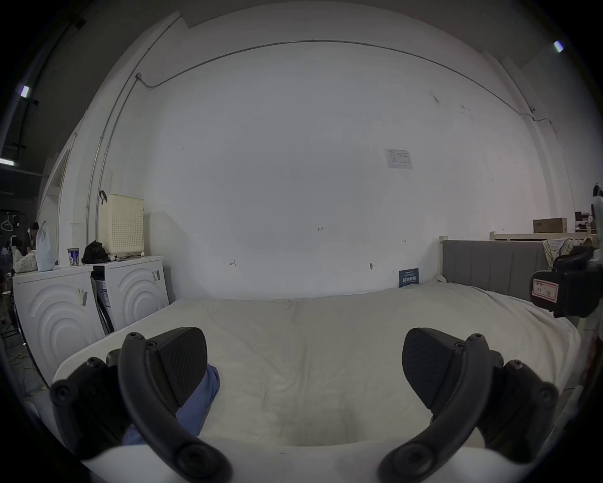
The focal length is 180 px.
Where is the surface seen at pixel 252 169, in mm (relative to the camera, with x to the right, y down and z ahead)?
(-363, -536, 1211)

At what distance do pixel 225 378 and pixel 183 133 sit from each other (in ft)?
6.087

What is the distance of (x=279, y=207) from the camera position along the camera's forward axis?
3.972 feet

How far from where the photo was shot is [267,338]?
637mm

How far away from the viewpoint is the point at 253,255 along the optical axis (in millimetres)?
1223

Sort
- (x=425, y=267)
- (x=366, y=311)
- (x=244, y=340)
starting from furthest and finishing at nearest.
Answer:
(x=425, y=267), (x=366, y=311), (x=244, y=340)

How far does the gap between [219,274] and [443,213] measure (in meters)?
1.847

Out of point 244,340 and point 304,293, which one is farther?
point 304,293

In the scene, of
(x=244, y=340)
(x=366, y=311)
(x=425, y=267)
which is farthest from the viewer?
(x=425, y=267)

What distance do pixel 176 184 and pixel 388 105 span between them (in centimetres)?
196.5

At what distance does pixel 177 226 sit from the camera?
124.8 cm

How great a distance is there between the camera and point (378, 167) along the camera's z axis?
1.176 metres

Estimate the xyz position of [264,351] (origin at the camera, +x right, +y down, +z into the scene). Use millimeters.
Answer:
(-131, 386, 547)

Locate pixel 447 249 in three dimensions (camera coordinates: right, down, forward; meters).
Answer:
(1.049, 0.053, 1.009)

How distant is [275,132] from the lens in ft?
3.923

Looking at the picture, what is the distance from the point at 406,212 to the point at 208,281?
1.591m

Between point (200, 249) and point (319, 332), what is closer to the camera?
point (319, 332)

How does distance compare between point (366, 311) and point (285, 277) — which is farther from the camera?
point (285, 277)

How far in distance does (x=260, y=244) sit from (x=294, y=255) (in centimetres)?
24.7

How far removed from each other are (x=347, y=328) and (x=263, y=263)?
0.735 m

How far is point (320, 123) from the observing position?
118.1 centimetres

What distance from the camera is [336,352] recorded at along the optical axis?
0.526 metres

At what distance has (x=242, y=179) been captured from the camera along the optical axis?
1.216 metres
